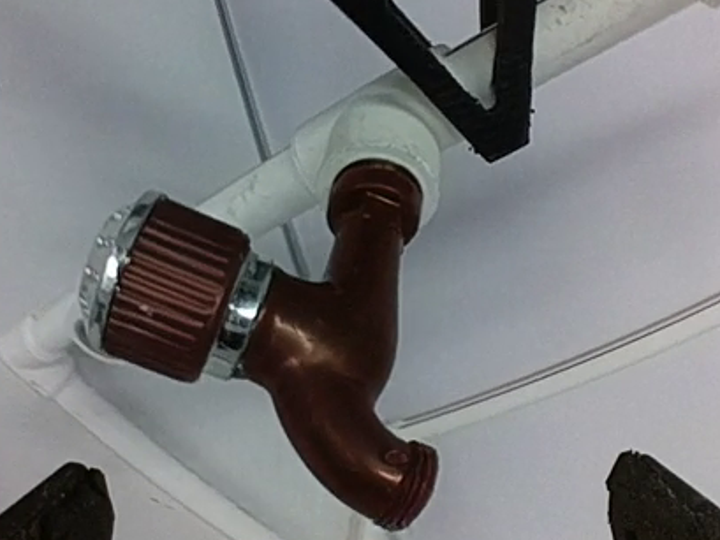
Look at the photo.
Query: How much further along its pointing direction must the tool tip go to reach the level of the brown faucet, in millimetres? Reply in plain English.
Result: About 40 millimeters, forward only.
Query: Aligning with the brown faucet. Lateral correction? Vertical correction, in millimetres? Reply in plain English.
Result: Move the gripper 10 millimeters to the left and 1 millimeter up.
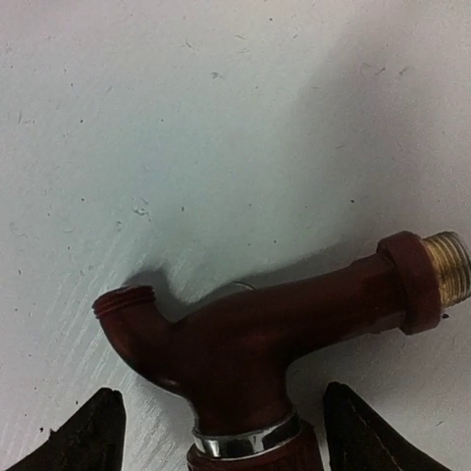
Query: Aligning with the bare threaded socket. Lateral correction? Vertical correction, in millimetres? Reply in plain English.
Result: Move the gripper 60 millimeters to the right and 47 millimeters up.
